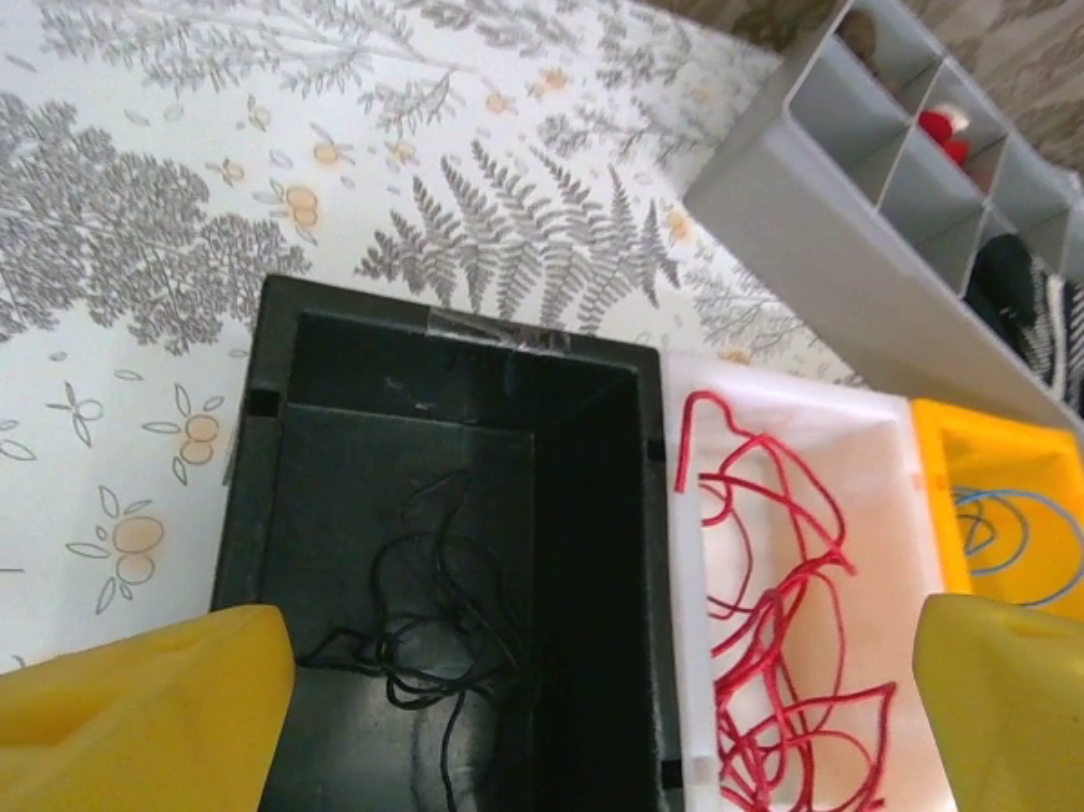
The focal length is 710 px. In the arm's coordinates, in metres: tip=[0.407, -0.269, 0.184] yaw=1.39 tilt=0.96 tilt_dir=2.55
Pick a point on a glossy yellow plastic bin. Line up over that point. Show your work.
Glossy yellow plastic bin: at (972, 450)
Where the gripper would land: (344, 658)
Gap right in the picture ≈ 0.245 m
Gap up in the picture ≈ 0.084 m
Picture right, in the arm's axes = (cos(yaw), sin(yaw)) = (cos(1.39), sin(1.39)) = (0.180, 0.984)
Picture up, in the arm's axes = (-sin(yaw), cos(yaw)) = (-0.984, 0.180)
Move = gap right × picture right + gap up × picture up = 0.245 × (0.180, 0.984) + 0.084 × (-0.984, 0.180) = (-0.039, 0.256) m
Target = tip + move = (0.407, -0.269) + (-0.039, 0.256) = (0.368, -0.013) m
Distance to move = √((-0.039)² + 0.256²) = 0.259 m
Already lined up (within 0.02 m)? 0.259 ≥ 0.02, so no
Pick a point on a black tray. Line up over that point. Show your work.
Black tray: at (381, 399)
Where the gripper would land: (344, 658)
Gap right in the picture ≈ 0.000 m
Gap up in the picture ≈ 0.083 m
Picture right, in the arm's axes = (cos(yaw), sin(yaw)) = (cos(1.39), sin(1.39)) = (0.180, 0.984)
Picture up, in the arm's axes = (-sin(yaw), cos(yaw)) = (-0.984, 0.180)
Move = gap right × picture right + gap up × picture up = 0.000 × (0.180, 0.984) + 0.083 × (-0.984, 0.180) = (-0.082, 0.015) m
Target = tip + move = (0.407, -0.269) + (-0.082, 0.015) = (0.325, -0.254) m
Distance to move = √((-0.082)² + 0.015²) = 0.083 m
Already lined up (within 0.02 m)? 0.083 ≥ 0.02, so no
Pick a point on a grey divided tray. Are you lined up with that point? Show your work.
Grey divided tray: at (827, 191)
Where the gripper would land: (344, 658)
Gap right in the picture ≈ 0.174 m
Gap up in the picture ≈ 0.195 m
Picture right, in the arm's axes = (cos(yaw), sin(yaw)) = (cos(1.39), sin(1.39)) = (0.180, 0.984)
Picture up, in the arm's axes = (-sin(yaw), cos(yaw)) = (-0.984, 0.180)
Move = gap right × picture right + gap up × picture up = 0.174 × (0.180, 0.984) + 0.195 × (-0.984, 0.180) = (-0.161, 0.206) m
Target = tip + move = (0.407, -0.269) + (-0.161, 0.206) = (0.246, -0.063) m
Distance to move = √((-0.161)² + 0.206²) = 0.261 m
Lined up (within 0.02 m)? 0.261 ≥ 0.02, so no
